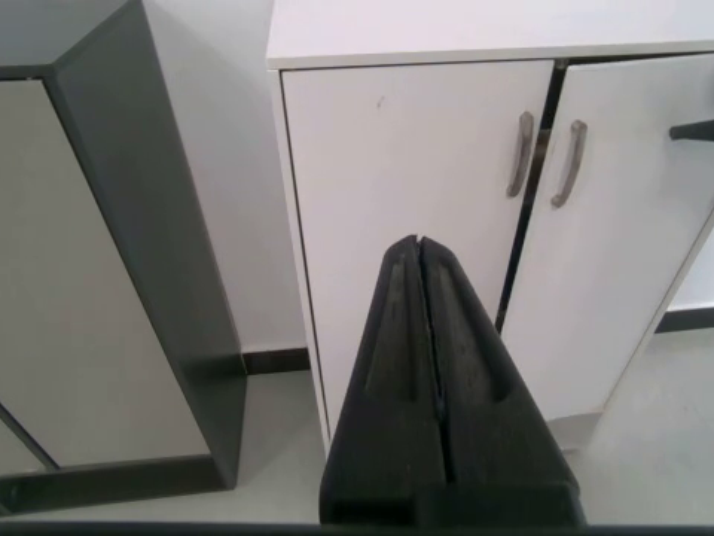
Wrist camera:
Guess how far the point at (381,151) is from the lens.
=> I'd say 44.9 centimetres.
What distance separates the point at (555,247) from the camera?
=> It's about 55.2 centimetres away.
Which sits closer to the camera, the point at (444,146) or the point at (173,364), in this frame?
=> the point at (444,146)
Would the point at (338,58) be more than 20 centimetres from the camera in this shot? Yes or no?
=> Yes
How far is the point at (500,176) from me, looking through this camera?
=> It's about 48.2 centimetres away.
